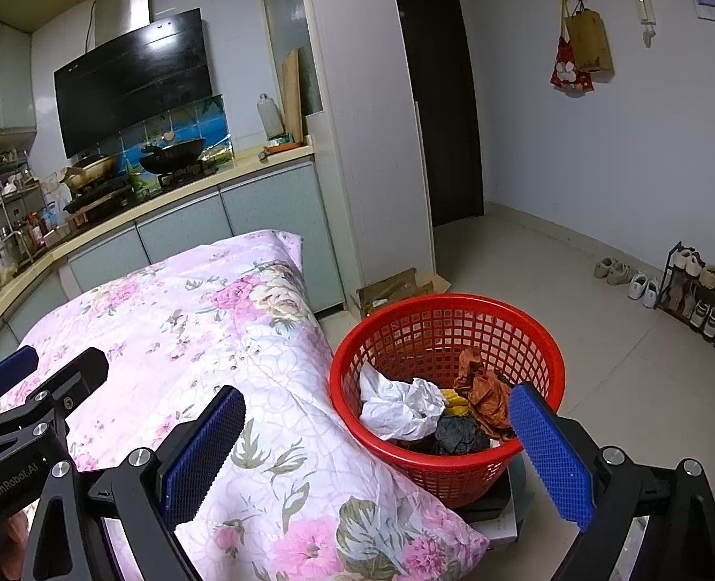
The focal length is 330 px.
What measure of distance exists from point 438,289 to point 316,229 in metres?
0.551

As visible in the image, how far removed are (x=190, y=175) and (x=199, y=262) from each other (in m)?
0.972

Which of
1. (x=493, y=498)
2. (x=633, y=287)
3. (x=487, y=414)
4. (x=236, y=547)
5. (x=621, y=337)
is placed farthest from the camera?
(x=633, y=287)

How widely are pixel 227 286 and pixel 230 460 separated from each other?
0.276 meters

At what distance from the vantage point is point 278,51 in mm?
1269

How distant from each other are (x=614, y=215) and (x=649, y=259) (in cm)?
32.3

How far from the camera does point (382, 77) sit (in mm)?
907

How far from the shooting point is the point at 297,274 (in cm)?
52.9

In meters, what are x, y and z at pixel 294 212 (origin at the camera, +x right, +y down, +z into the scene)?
(-0.251, -0.307, 1.270)

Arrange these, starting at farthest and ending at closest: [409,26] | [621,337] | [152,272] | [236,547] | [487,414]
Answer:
1. [409,26]
2. [621,337]
3. [152,272]
4. [487,414]
5. [236,547]

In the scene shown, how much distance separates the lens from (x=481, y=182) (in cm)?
228.9

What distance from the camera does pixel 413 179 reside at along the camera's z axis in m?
1.103

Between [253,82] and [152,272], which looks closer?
[152,272]

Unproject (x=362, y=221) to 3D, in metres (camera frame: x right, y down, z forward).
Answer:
(0.016, -0.233, 1.108)

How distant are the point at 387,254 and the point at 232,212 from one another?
61.1cm

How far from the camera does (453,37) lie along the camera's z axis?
5.535 ft

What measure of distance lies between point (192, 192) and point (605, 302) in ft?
5.956

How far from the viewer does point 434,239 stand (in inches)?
82.55

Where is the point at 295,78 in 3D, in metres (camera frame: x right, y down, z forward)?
(-0.244, -0.797, 1.042)

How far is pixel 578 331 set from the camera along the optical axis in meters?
1.116

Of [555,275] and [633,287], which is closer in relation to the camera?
[633,287]

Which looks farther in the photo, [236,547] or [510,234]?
[510,234]

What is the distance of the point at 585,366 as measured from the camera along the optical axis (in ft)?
3.161
